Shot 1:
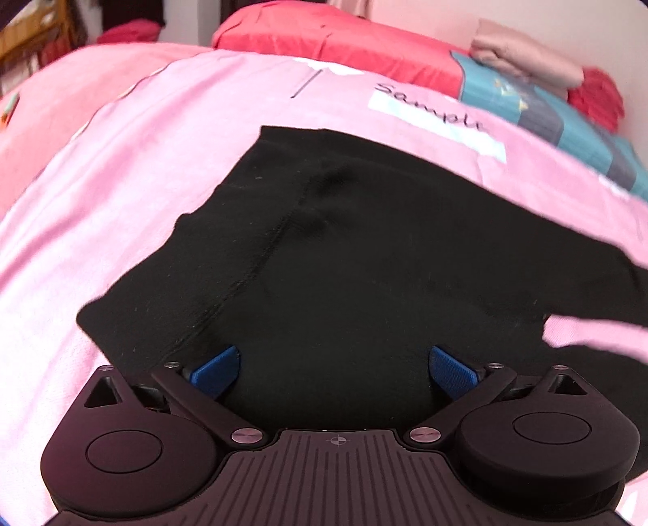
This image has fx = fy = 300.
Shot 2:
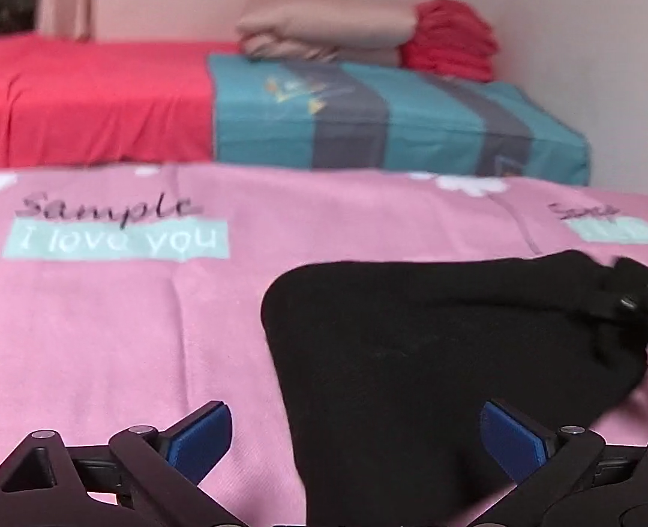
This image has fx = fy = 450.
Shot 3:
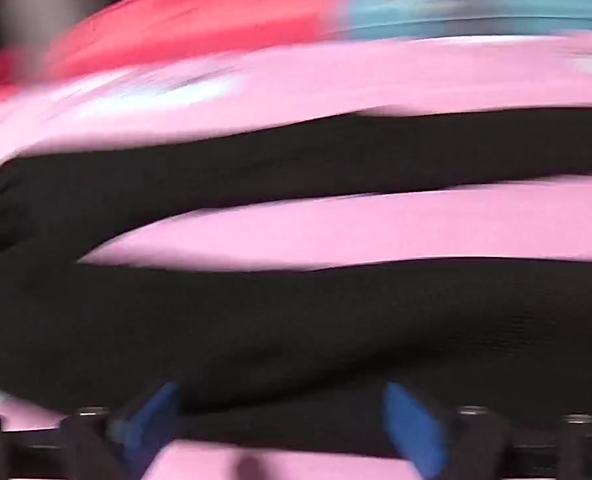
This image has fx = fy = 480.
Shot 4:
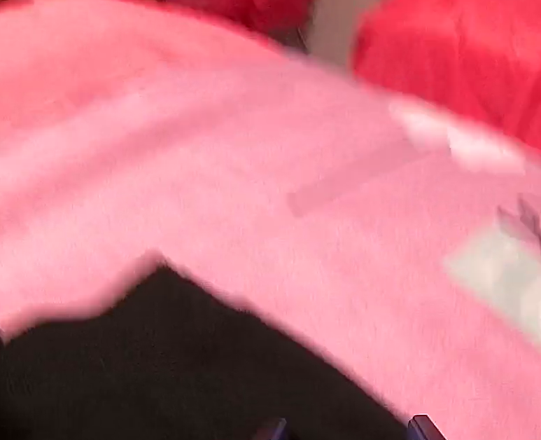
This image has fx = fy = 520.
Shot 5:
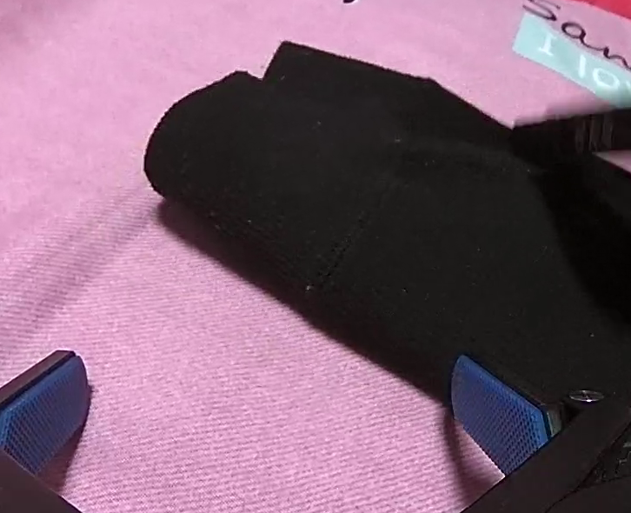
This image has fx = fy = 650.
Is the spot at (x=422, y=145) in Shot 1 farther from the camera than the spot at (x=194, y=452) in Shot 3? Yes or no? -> Yes.
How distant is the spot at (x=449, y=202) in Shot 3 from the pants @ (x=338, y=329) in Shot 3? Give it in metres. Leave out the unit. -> 0.13
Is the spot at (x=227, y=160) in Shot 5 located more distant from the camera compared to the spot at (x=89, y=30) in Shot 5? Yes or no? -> No.
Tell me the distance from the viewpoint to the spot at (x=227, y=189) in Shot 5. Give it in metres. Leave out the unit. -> 0.18
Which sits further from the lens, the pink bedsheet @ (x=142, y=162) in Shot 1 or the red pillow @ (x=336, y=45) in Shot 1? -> red pillow
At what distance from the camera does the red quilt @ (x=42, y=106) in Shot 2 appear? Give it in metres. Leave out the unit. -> 0.68
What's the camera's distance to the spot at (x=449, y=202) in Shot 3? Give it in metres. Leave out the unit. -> 0.28
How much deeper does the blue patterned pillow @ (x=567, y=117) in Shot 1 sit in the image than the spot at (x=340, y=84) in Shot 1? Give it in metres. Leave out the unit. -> 0.35
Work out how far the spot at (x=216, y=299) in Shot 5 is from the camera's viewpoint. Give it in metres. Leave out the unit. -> 0.18
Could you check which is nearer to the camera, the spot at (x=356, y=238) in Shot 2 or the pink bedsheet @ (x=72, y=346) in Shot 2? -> pink bedsheet @ (x=72, y=346) in Shot 2
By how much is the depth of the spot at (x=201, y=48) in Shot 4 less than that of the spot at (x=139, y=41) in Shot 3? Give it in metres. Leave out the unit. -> 0.60
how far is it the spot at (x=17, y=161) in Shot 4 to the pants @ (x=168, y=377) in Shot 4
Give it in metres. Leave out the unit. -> 0.23
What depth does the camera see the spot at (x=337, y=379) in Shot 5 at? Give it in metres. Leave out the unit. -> 0.17
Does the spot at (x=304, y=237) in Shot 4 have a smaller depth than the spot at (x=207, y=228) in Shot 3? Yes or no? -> Yes.
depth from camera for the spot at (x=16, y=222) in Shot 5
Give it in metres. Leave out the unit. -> 0.18
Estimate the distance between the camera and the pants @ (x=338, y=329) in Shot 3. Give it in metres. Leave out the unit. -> 0.19
